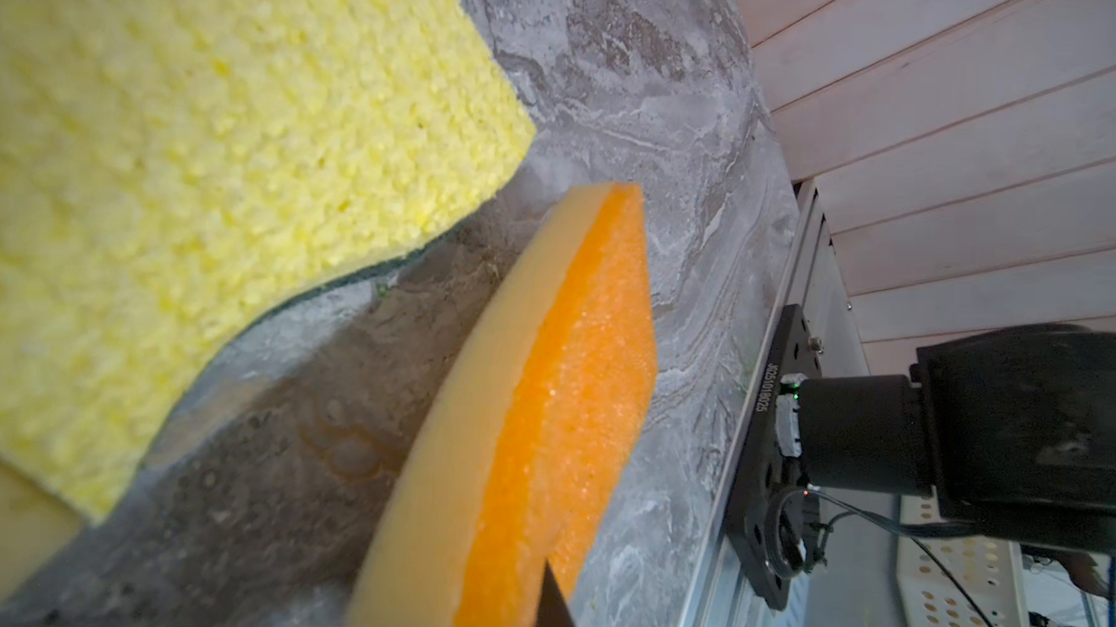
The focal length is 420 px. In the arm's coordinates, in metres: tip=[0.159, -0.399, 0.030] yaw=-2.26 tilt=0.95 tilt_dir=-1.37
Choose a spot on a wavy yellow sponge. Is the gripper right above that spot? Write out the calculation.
Wavy yellow sponge: pixel (200, 127)
Where the gripper would land: (459, 552)
Offset right in the image ≈ -0.066 m
Offset up in the image ≈ 0.069 m
Image right, in the arm's axes = (cos(yaw), sin(yaw)) = (cos(-2.26), sin(-2.26)) = (-0.636, -0.772)
Image up, in the arm's axes = (-sin(yaw), cos(yaw)) = (0.772, -0.636)
Move = offset right · image right + offset up · image up = -0.066 · (-0.636, -0.772) + 0.069 · (0.772, -0.636) = (0.095, 0.007) m
Target = tip + move = (0.159, -0.399) + (0.095, 0.007) = (0.254, -0.392) m
Length of the move = √(0.095² + 0.007²) = 0.095 m
Lined up (within 0.02 m)? 0.095 ≥ 0.02, so no
